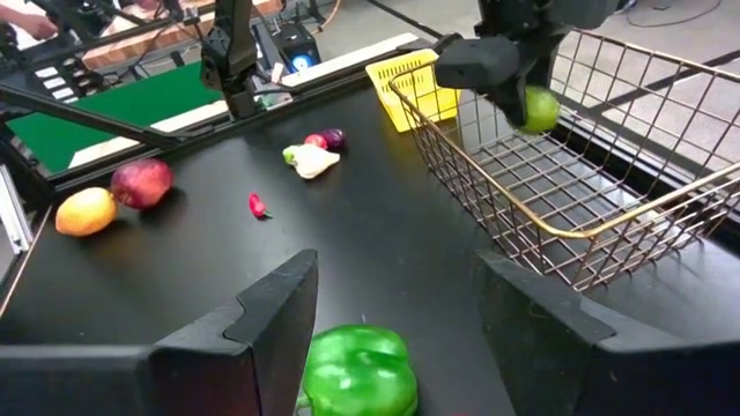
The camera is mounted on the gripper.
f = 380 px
Input: The arm nudges the red pepper @ 258,208 directly toward the green lime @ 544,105. In which image direction does the red pepper @ 258,208 move, left or right?
Output: right
Input: If the green lime slid into the green pepper @ 359,374, which way would the green pepper @ 359,374 get knocked from the camera's view, left or right?
Output: left
Input: Which of the green lime or the red pepper @ 258,208 has the larger y coordinate if y increases upward in the image?
Output: the green lime
Input: In a camera frame with z pointing forward, is the z-offset from the green lime to the green pepper @ 359,374 negative or positive?
Output: negative
Input: If the red pepper @ 258,208 and the green pepper @ 359,374 were lined up directly in front of the lens without changing how far each is from it, which would be at least partly hidden, the red pepper @ 258,208 or the green pepper @ 359,374?
Output: the red pepper
Input: To slide the red pepper @ 258,208 away from the centre of the photo, which side of it should I push, left or right?
Output: right
